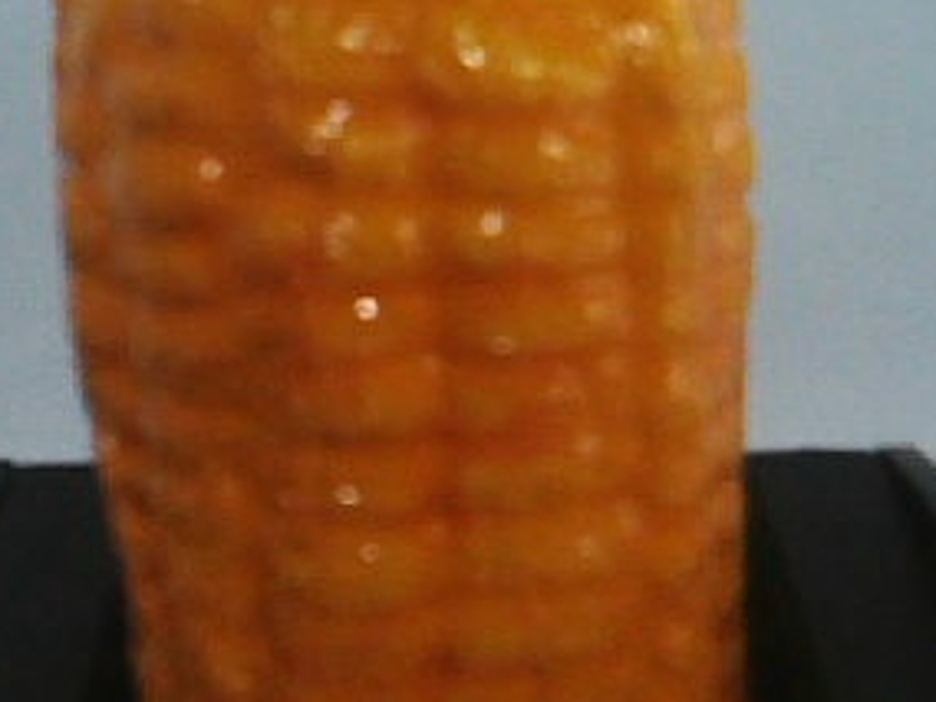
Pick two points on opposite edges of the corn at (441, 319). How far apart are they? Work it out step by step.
Physical size: about 3.8 cm
Edge pixels: (73, 323), (742, 316)
Apparent size = sqrt((742 - 73)^2 + (323 - 316)^2) = 669 px
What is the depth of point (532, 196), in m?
0.084
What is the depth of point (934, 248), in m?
0.168
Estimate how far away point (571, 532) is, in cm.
8.7
